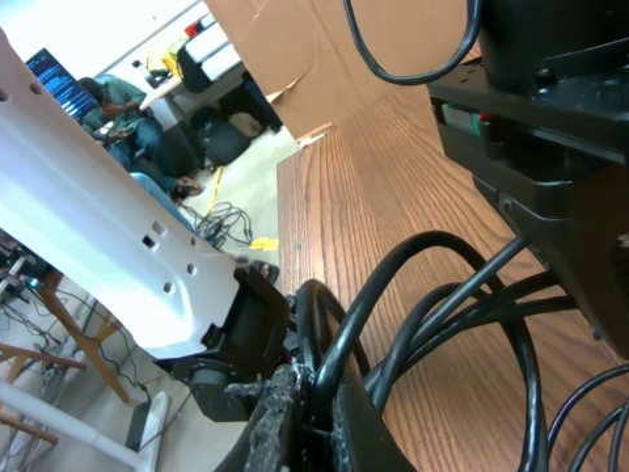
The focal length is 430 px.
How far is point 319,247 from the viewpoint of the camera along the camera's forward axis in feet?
1.857

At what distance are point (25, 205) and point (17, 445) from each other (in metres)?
2.744

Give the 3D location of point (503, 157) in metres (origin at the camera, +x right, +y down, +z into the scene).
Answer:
(0.050, -0.020, 0.109)

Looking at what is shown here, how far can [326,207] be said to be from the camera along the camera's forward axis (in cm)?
62.6

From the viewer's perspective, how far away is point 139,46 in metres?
3.669

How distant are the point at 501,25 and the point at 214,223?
9.927 feet

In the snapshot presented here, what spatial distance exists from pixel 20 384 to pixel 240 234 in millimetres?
1808

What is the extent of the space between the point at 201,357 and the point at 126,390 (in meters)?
2.183

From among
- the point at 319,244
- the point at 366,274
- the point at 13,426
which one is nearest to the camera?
the point at 366,274

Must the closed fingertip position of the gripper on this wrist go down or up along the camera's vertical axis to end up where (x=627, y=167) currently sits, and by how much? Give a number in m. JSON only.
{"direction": "up", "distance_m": 0.046}

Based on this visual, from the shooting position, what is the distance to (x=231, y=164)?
3746 mm

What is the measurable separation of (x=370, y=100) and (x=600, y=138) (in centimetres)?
75.7

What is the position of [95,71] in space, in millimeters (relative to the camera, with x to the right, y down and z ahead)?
(-1922, -1443, 3766)

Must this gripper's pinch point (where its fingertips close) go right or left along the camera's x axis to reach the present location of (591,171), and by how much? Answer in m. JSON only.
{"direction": "right", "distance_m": 0.055}

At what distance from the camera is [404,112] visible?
2.309 feet

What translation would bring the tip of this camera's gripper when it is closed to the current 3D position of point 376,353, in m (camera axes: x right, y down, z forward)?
(0.055, 0.075, 0.300)

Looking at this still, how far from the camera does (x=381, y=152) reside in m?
0.650

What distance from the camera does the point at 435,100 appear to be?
5.60 inches

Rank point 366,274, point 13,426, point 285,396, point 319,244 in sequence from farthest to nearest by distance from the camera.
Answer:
point 13,426 → point 319,244 → point 366,274 → point 285,396

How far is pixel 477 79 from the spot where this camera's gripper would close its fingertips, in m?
0.093

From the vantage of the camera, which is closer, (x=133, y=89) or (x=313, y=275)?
(x=313, y=275)

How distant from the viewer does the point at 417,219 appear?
0.494 m

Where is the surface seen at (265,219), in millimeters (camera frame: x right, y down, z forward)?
(-302, -101, 2662)

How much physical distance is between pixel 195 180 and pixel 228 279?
366.7 centimetres

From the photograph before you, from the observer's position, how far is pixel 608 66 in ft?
0.267

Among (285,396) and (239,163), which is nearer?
(285,396)

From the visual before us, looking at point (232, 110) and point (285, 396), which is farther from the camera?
point (232, 110)
